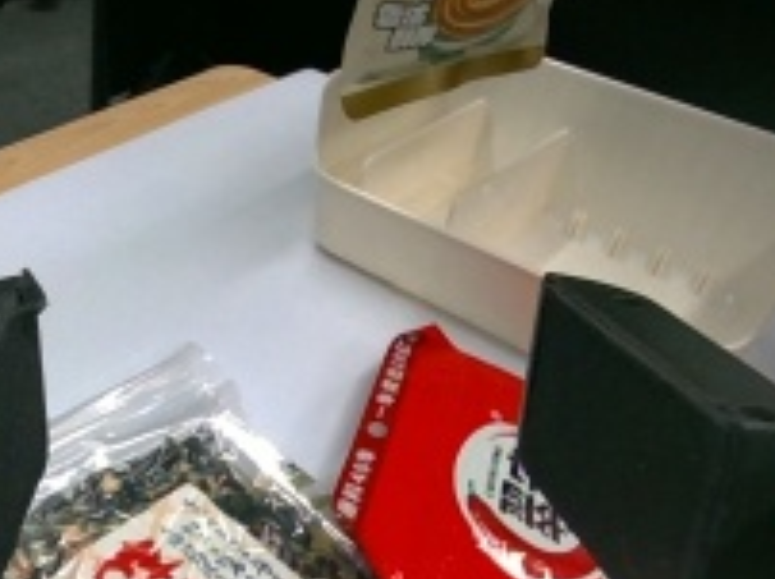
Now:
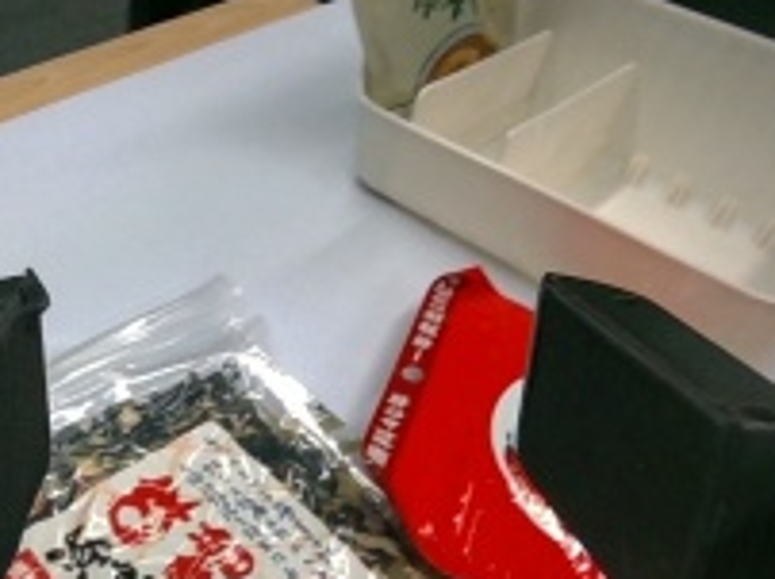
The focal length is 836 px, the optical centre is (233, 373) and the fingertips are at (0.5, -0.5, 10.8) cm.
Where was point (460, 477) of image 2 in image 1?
[427, 525]
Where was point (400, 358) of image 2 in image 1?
[365, 415]
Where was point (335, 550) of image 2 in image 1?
out of view
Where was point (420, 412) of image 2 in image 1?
[385, 465]
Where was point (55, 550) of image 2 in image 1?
out of view
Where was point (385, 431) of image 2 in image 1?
[353, 485]
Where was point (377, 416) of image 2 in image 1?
[346, 471]
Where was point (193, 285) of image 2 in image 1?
[166, 354]
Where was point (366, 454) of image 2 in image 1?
[336, 508]
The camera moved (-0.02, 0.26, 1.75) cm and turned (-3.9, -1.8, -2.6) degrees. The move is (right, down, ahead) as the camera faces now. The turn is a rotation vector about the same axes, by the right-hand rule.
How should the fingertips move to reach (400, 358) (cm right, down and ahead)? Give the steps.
Same point in image 1: (365, 415)
Lens distortion: small
With the camera's turn undone = (365, 415) rotated by (3.9, 1.8, 2.6) degrees = (391, 365)
Shift in x = 391 − 400 = -9 px, too small to triangulate
Estimated depth ≈ 32.0 cm
Right of the camera = (x − centre x) × depth / focal length = (400 − 233) × 32.0 / 836 = 6.4 cm
Down from the camera = (y − centre y) × depth / focal length = (358 − 373) × 32.0 / 836 = -0.6 cm
From the fingertips = (right, down, depth) − fingertips = (6.4, -0.6, 32.0) − (0.5, -0.5, 10.8) = (5.9, -0.1, 21.2) cm
If I closed now, would that point be between the fingertips? no
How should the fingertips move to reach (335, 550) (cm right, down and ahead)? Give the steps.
Same point in image 1: out of view, so can't triangulate
Estimated depth ≈ 26.5 cm
Right of the camera = (x − centre x) × depth / focal length = (335 − 233) × 26.5 / 836 = 3.2 cm
Down from the camera = (y − centre y) × depth / focal length = (550 − 373) × 26.5 / 836 = 5.6 cm
From the fingertips = (right, down, depth) − fingertips = (3.2, 5.6, 26.5) − (0.5, -0.5, 10.8) = (2.7, 6.1, 15.7) cm
If I closed now, would that point be between the fingertips? no
